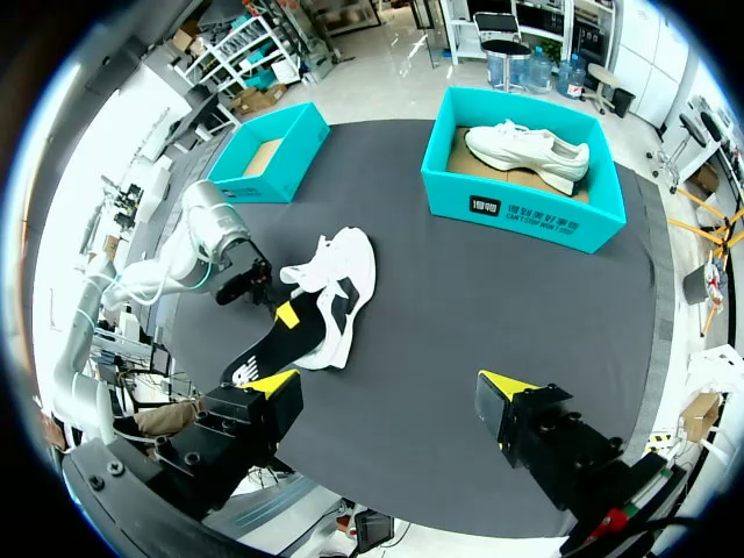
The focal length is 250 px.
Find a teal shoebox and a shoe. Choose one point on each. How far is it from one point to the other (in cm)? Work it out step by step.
Teal shoebox: pixel (582, 221), depth ~ 31.0 cm
Shoe: pixel (342, 270), depth ~ 43.4 cm
Gap in the image plane ~ 42.2 cm
Depth gap = 43.4 - 31.0 = 12.4 cm
Distance = sqrt(gap in the image plane**2 + depth gap**2) = sqrt(42.2**2 + 12.4**2) = 44.0 cm
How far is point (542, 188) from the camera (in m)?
0.441
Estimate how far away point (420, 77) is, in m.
1.810
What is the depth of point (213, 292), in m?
0.323
